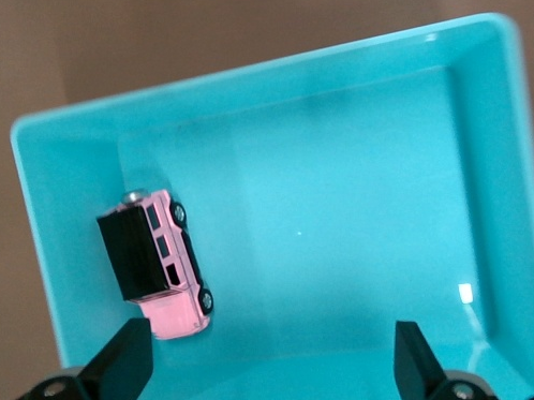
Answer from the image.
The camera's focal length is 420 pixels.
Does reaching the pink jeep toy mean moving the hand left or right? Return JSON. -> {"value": "left"}
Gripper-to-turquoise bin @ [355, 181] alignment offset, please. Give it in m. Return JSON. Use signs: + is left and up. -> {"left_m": -0.055, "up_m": 0.036}
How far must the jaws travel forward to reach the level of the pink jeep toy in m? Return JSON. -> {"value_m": 0.168}
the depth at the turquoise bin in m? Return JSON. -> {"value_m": 0.342}
